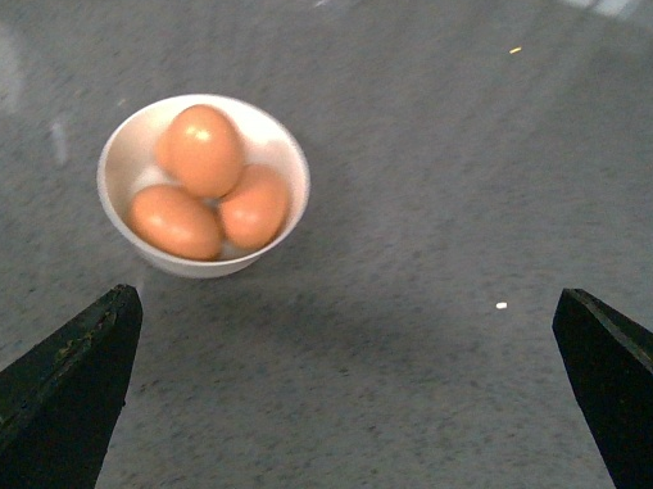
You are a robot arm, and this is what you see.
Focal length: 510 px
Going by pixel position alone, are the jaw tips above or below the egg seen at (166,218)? below
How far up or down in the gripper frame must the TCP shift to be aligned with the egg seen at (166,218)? down 8.5 cm
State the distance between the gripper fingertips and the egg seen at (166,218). 19.6 cm
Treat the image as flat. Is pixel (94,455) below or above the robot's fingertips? below
